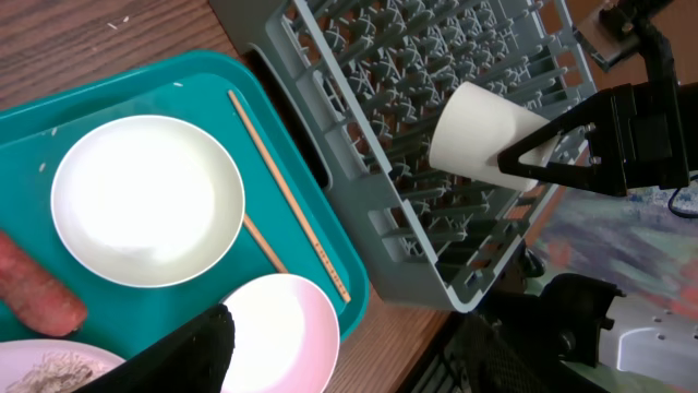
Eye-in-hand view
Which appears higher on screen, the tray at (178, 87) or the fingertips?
the tray at (178, 87)
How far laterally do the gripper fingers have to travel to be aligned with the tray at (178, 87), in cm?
14.9 centimetres to the left
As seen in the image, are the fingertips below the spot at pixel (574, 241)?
yes
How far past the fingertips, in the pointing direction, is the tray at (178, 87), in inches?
9.6 inches
